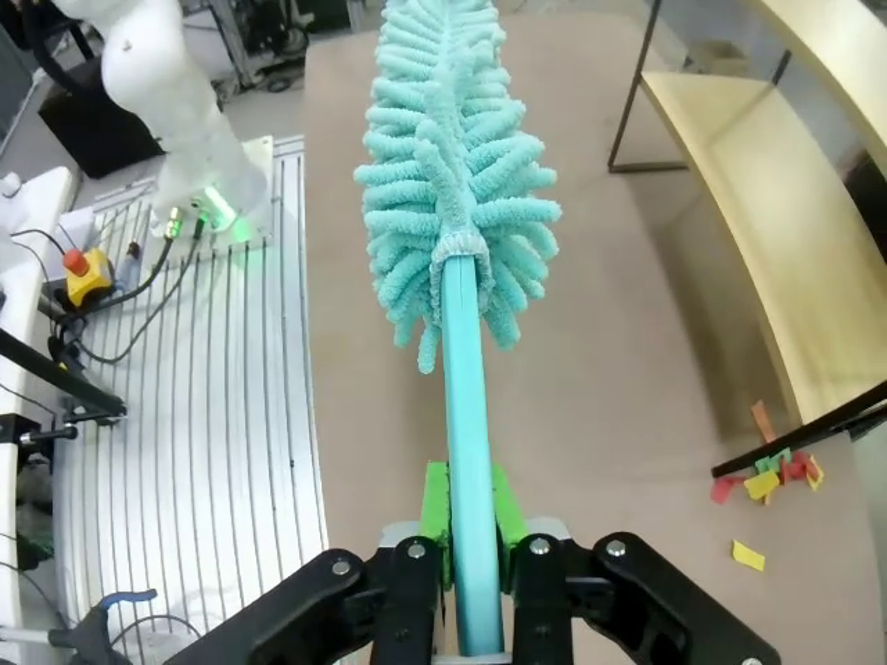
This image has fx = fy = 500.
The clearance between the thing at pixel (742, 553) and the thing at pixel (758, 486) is 4.8 centimetres.
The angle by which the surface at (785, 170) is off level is 1 deg.
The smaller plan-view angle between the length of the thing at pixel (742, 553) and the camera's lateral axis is 31 deg.
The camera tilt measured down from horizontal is 65 deg.
